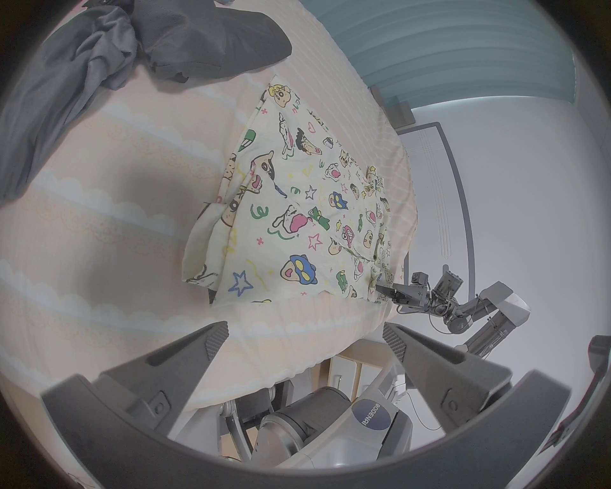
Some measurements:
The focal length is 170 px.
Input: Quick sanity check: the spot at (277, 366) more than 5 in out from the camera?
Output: yes
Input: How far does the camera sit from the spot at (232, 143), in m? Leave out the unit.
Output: 0.157
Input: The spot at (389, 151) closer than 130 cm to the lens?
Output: yes
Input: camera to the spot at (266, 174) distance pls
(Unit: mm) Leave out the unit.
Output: 164
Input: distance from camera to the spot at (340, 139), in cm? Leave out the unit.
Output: 36.3
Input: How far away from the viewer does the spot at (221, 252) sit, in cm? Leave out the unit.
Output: 12.4
